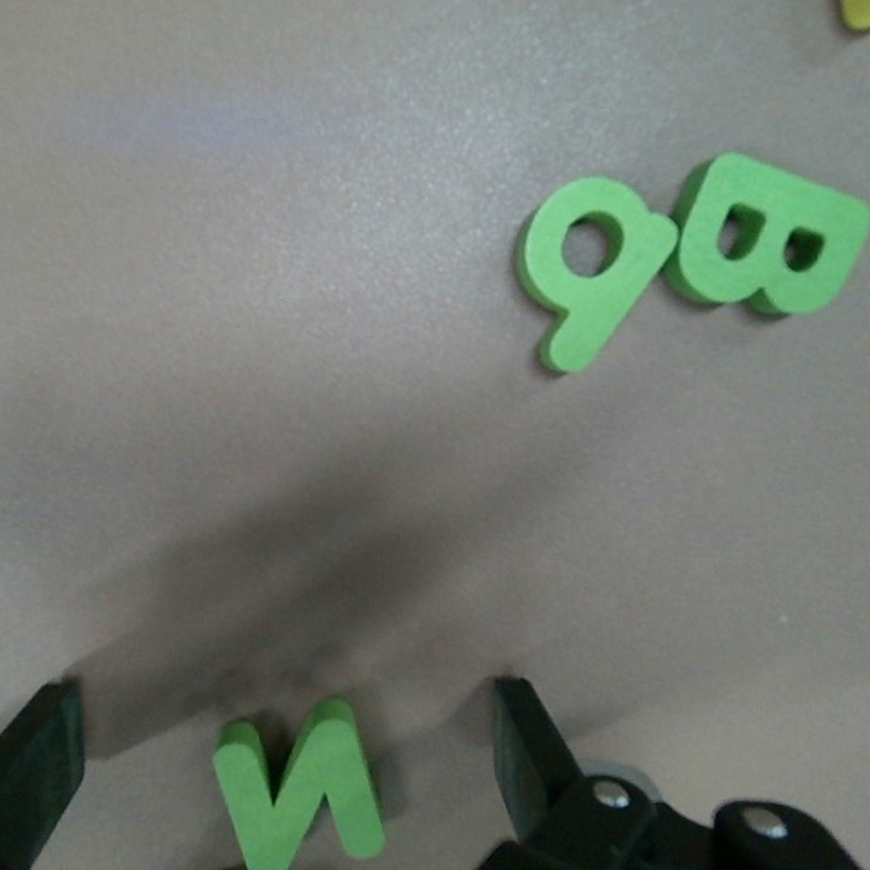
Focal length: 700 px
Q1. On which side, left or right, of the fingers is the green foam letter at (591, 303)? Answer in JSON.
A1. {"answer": "right"}

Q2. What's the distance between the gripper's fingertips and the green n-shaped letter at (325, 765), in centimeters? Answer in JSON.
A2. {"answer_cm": 2.5}

